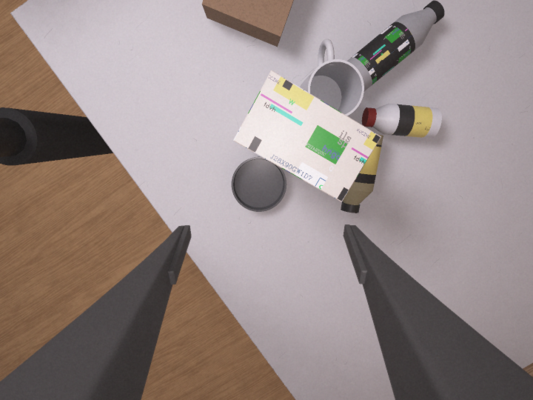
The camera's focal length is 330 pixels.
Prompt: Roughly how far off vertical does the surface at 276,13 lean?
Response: 90 deg

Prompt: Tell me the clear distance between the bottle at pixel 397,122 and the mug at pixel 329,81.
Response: 34 millimetres

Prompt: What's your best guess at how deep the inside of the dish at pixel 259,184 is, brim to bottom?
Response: 14 millimetres

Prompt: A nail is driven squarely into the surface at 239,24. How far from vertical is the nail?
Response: 90 deg

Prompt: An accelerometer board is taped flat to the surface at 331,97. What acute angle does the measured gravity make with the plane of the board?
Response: 90 deg

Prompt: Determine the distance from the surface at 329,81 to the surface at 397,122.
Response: 129 millimetres

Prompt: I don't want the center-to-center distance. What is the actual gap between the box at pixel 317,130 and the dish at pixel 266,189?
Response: 4 millimetres

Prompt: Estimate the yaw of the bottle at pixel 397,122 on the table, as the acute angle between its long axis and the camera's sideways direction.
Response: 5 deg

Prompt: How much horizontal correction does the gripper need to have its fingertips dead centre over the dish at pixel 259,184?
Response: 39 millimetres

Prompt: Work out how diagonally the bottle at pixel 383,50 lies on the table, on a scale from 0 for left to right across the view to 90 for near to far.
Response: 39 deg

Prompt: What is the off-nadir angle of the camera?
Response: 11 deg

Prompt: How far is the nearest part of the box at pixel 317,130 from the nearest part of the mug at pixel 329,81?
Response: 9 millimetres

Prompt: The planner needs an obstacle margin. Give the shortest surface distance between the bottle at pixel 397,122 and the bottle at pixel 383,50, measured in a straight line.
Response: 24 millimetres

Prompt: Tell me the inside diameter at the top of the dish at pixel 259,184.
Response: 86 millimetres

